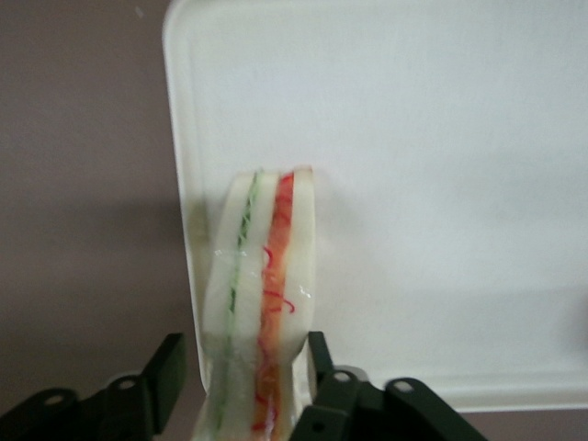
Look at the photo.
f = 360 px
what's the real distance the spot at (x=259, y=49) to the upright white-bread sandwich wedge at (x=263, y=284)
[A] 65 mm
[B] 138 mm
[B]

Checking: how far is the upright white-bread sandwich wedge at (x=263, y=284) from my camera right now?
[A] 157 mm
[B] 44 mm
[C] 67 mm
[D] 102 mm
[A]

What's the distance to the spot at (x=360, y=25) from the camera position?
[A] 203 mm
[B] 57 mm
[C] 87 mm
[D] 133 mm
[A]

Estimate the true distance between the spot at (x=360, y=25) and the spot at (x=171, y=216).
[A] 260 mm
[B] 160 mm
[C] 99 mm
[B]

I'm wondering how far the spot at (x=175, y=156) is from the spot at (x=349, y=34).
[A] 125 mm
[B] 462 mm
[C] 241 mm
[A]

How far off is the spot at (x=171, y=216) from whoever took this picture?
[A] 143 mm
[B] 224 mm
[B]

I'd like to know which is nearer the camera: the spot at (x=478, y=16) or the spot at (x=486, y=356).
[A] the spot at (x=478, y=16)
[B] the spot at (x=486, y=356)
[A]

